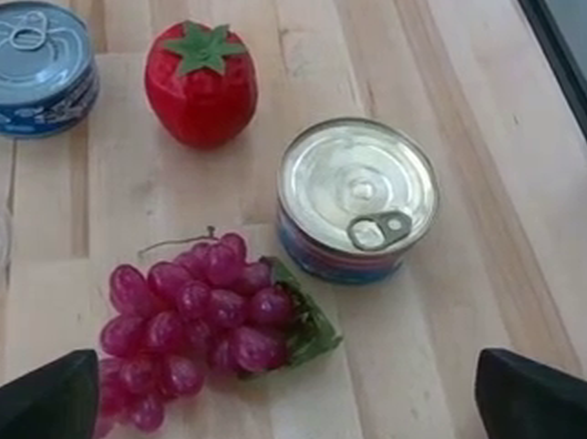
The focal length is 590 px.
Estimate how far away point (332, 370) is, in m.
0.30
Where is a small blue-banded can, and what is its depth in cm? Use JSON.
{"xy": [20, 46], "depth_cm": 35.5}
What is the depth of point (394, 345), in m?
0.31
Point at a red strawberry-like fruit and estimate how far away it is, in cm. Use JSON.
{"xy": [199, 71], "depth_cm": 31.6}
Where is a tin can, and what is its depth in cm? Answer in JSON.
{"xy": [356, 177], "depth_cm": 31.2}
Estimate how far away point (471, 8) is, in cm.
43.3
